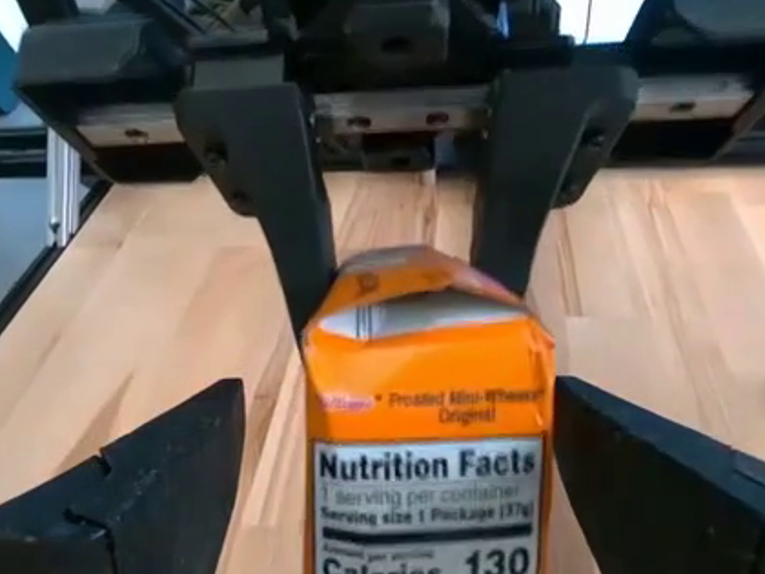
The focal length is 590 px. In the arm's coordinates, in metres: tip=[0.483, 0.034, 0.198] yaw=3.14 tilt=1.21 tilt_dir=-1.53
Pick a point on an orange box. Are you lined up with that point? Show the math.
Orange box: at (428, 347)
Going straight down, the gripper lands at: (403, 400)
Error right in the picture: about 0.005 m
Error up in the picture: about -0.008 m, after correcting for the viewing angle (in raw pixels, the point is above the landing spot)
Picture right, in the arm's axes = (cos(yaw), sin(yaw)) = (cos(3.14), sin(3.14)) = (-1.000, 0.002)
Picture up, in the arm's axes = (-sin(yaw), cos(yaw)) = (-0.002, -1.000)
Move = error right * picture right + error up * picture up = 0.005 * (-1.000, 0.002) + (-0.008) * (-0.002, -1.000) = (-0.005, 0.008) m
New position = tip + move = (0.483, 0.034) + (-0.005, 0.008) = (0.478, 0.042) m
Distance to move = sqrt((-0.005)^2 + 0.008^2) = 0.009 m
Lined up (within 0.02 m)? 0.009 < 0.02, so yes
